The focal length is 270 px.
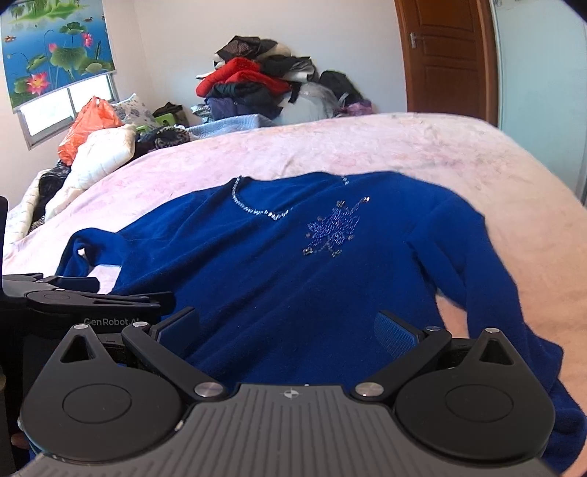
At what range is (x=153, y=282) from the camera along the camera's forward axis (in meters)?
0.260

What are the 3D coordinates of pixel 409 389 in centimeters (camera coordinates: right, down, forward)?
(2.8, 3.4, 5.4)

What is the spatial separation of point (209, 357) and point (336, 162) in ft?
1.329

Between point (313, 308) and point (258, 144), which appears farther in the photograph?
point (258, 144)

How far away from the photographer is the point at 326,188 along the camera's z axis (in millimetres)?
398

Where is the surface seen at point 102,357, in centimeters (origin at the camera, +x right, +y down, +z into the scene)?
(-5.3, 3.2, 5.9)

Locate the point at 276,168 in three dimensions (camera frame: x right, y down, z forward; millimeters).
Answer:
(-28, -146, 508)

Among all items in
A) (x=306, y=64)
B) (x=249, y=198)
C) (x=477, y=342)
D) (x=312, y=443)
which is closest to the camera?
(x=312, y=443)

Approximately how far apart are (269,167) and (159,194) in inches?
9.41

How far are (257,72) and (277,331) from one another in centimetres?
195.0

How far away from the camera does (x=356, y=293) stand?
0.226 m

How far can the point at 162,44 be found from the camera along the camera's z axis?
2.116 metres

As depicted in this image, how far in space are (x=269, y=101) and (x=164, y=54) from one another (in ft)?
5.449

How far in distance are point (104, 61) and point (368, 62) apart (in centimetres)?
255.3

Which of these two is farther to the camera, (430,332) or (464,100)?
(464,100)

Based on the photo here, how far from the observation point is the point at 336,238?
29.8cm

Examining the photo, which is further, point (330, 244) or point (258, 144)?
point (258, 144)

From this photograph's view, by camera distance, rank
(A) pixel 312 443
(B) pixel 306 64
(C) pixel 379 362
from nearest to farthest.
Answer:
(A) pixel 312 443
(C) pixel 379 362
(B) pixel 306 64

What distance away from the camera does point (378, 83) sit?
2014 millimetres

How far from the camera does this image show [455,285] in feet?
0.657

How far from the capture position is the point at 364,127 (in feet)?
2.147

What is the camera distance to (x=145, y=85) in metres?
2.382

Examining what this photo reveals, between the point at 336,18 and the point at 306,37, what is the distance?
33.5 cm
